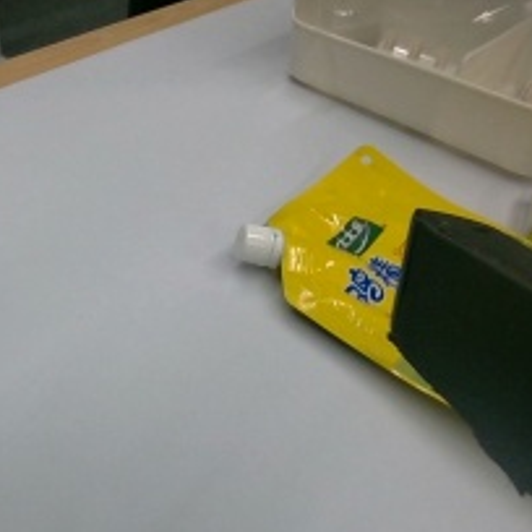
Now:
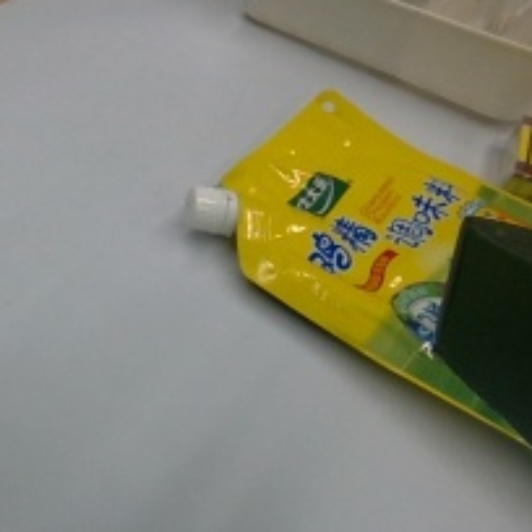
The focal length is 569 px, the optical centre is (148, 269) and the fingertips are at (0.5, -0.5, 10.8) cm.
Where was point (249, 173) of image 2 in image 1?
[293, 215]
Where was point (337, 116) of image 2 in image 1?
[374, 168]
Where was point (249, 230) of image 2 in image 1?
[292, 264]
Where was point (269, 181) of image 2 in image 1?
[311, 222]
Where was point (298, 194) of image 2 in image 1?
[337, 235]
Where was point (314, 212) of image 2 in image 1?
[351, 251]
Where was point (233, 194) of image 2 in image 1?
[279, 232]
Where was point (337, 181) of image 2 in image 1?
[372, 225]
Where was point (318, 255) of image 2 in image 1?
[354, 288]
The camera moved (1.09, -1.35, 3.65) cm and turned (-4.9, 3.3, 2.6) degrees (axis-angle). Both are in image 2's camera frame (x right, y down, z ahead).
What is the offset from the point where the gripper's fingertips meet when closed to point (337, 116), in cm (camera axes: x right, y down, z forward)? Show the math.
In image 1: (374, 168)
Lens distortion: small
Without the rotation = (374, 168) rotated by (4.9, -3.3, -2.6) degrees = (335, 110)
Disparity in y = 110 - 116 = -6 px, too small to triangulate
Depth ≈ 32.3 cm
Right of the camera = (x - centre x) · depth / focal length = (337 - 148) · 32.3 / 569 = 10.7 cm
Down from the camera = (y - centre y) · depth / focal length = (116 - 269) · 32.3 / 569 = -8.7 cm
Offset = (right, down, depth) - fingertips = (10.7, -8.7, 32.3) - (0.5, -0.5, 10.8) = (10.2, -8.2, 21.5) cm
Between the fingers? no
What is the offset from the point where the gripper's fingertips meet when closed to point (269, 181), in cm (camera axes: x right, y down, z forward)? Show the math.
In image 1: (311, 222)
Lens distortion: small
Without the rotation = (311, 222) rotated by (4.9, -3.3, -2.6) degrees = (274, 167)
Disparity in y = 167 - 181 = -14 px
Pixels from centre = 167 - 269 = -102 px
Depth = (focal length · move down - pixels from centre · move ahead) / disparity = (569 · (-1.35) - (-102) · 3.65) / (-14) = (-768.15 - (-372.3)) / (-14) = -395.85 / (-14) = 28.3 cm
Right of the camera = (x - centre x) · depth / focal length = (269 - 148) · 28.3 / 569 = 6.0 cm
Down from the camera = (y - centre y) · depth / focal length = (181 - 269) · 28.3 / 569 = -4.4 cm
Offset = (right, down, depth) - fingertips = (6.0, -4.4, 28.3) - (0.5, -0.5, 10.8) = (5.5, -3.9, 17.5) cm
Between the fingers? no
